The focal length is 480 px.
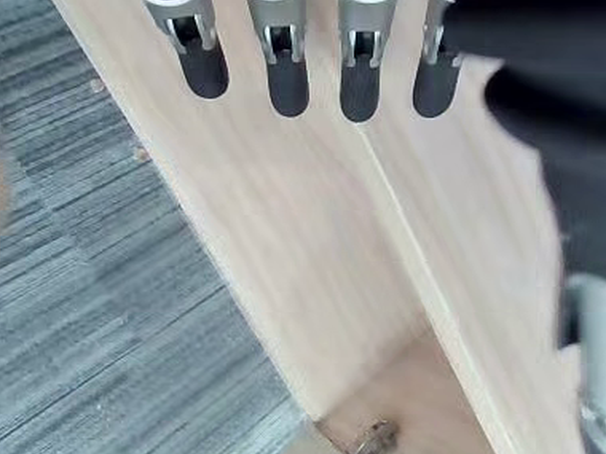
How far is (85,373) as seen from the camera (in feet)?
1.930

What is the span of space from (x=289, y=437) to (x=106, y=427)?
0.777ft

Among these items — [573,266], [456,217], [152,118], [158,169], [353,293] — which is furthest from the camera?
[353,293]

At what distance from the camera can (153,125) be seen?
1.772ft

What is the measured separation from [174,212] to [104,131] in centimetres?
12.2

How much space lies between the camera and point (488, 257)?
190 millimetres

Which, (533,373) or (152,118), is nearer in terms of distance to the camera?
(533,373)

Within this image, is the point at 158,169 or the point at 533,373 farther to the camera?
the point at 158,169

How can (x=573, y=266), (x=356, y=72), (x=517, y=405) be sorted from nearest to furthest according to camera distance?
(x=573, y=266) → (x=356, y=72) → (x=517, y=405)

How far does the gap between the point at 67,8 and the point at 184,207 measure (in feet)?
0.779

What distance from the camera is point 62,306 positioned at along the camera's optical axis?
573mm

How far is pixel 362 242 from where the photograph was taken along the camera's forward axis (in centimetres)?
62.9

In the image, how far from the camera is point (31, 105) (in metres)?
0.543

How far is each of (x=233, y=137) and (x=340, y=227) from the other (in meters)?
0.174

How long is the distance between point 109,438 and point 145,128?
0.364 metres

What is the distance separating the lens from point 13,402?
22.19 inches

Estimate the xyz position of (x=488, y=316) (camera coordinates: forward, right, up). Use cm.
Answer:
(19.4, 7.6, -3.6)

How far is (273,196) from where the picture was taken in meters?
0.581

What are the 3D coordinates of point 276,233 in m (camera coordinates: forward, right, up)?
(0.588, -0.030, -0.006)

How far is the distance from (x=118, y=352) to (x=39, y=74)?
0.326 metres

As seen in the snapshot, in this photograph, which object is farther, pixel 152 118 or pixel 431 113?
pixel 152 118

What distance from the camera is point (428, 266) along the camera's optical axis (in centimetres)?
18.2

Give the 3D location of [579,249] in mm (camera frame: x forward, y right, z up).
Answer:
(50, 30, -2)
